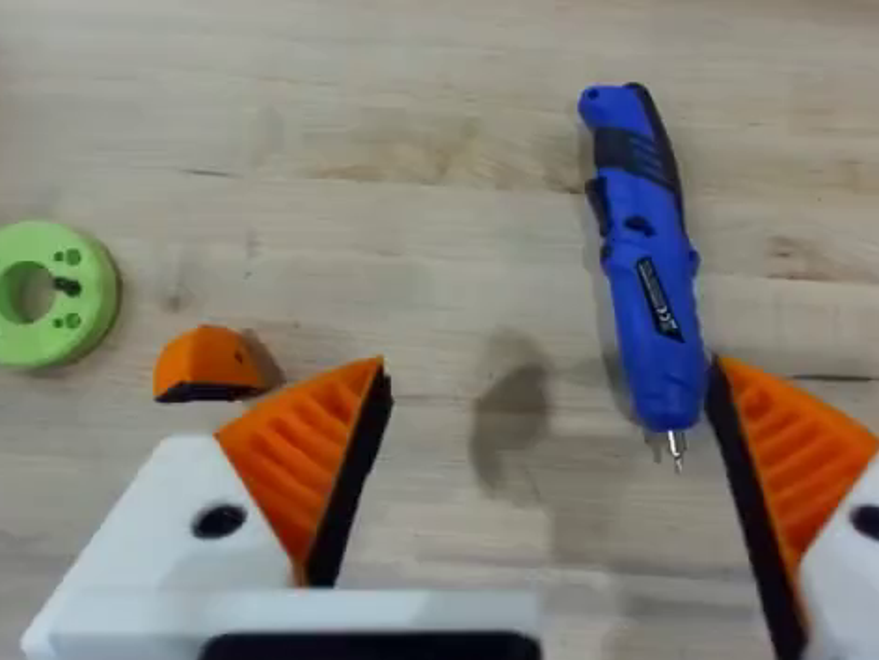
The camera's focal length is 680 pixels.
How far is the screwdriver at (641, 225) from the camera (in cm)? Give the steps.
Physical span ≈ 20.1 cm
Endpoints: (612, 85), (685, 428)
Span in pixels = √((685 − 612)² + (428 − 85)²) = 351 px
Depth = focal length × physical span / span in pixels = 680 × 20.1 / 351 = 38.9 cm
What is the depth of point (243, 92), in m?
0.439
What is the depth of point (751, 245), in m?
0.421
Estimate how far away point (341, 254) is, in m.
0.426
